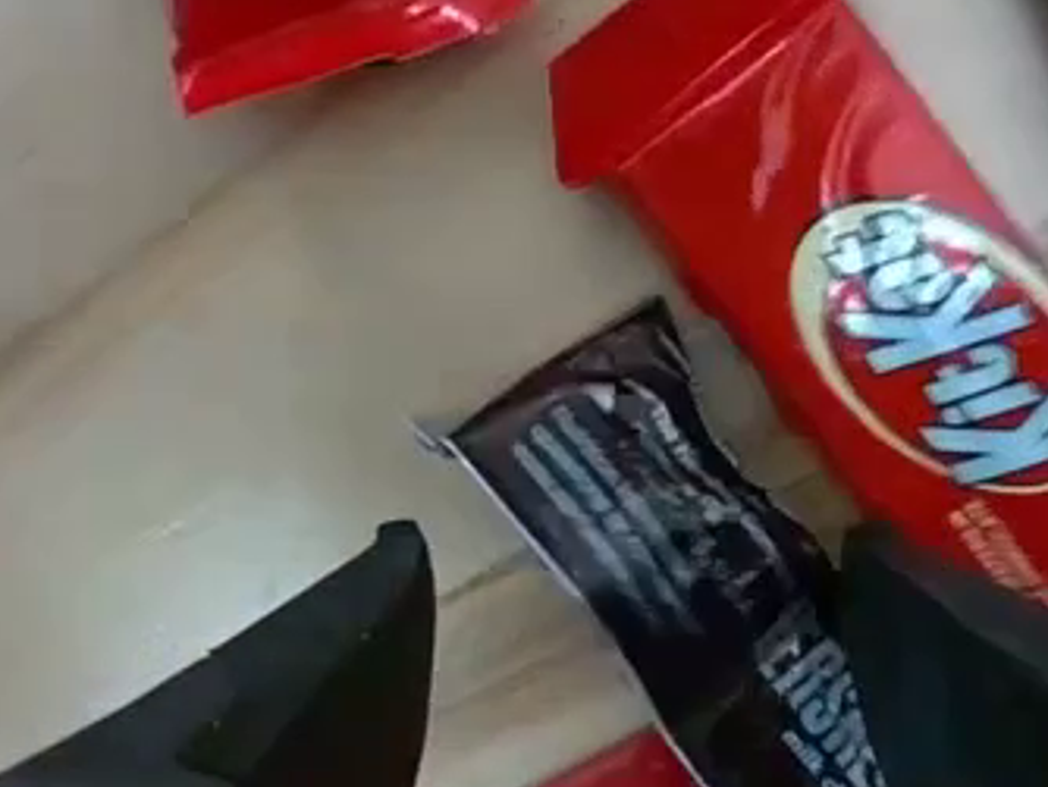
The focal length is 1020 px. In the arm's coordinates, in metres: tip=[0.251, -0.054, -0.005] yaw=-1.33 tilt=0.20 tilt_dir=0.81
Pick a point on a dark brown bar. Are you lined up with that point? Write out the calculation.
Dark brown bar: pixel (713, 600)
Going straight down, the gripper lands at: (643, 565)
Error right in the picture ≈ 0.008 m
Error up in the picture ≈ -0.004 m
Picture right, in the arm's axes = (cos(yaw), sin(yaw)) = (cos(-1.33), sin(-1.33)) = (0.238, -0.971)
Picture up, in the arm's axes = (-sin(yaw), cos(yaw)) = (0.971, 0.238)
Move = error right * picture right + error up * picture up = 0.008 * (0.238, -0.971) + (-0.004) * (0.971, 0.238) = (-0.002, -0.009) m
Goal = tip + move = (0.251, -0.054) + (-0.002, -0.009) = (0.249, -0.063) m
Distance to move = sqrt((-0.002)^2 + (-0.009)^2) = 0.009 m
Lined up (within 0.02 m)? 0.009 < 0.02, so yes
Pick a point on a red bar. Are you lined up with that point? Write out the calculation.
Red bar: pixel (914, 384)
Going straight down, the gripper lands at: (643, 565)
Error right in the picture ≈ 0.028 m
Error up in the picture ≈ 0.020 m
Picture right, in the arm's axes = (cos(yaw), sin(yaw)) = (cos(-1.33), sin(-1.33)) = (0.238, -0.971)
Picture up, in the arm's axes = (-sin(yaw), cos(yaw)) = (0.971, 0.238)
Move = error right * picture right + error up * picture up = 0.028 * (0.238, -0.971) + 0.020 * (0.971, 0.238) = (0.026, -0.022) m
Goal = tip + move = (0.251, -0.054) + (0.026, -0.022) = (0.277, -0.076) m
Distance to move = sqrt(0.026^2 + (-0.022)^2) = 0.034 m
Lined up (within 0.02 m)? 0.034 >= 0.02, so no
